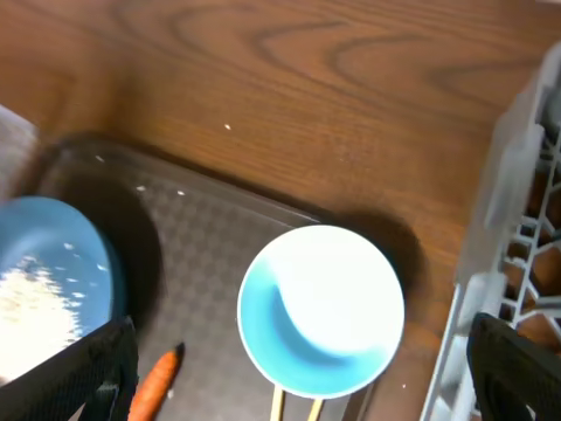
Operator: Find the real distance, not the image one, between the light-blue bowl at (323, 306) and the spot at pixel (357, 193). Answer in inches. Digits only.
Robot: 4.1
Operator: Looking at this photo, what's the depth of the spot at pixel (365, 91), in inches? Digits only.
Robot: 14.3
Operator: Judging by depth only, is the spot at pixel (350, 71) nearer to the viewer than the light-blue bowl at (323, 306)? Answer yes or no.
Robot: no
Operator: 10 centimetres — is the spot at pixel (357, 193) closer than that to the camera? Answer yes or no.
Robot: no
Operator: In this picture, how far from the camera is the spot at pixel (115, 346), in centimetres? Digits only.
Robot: 8.7
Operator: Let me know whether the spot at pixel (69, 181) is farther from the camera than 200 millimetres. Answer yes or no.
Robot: yes
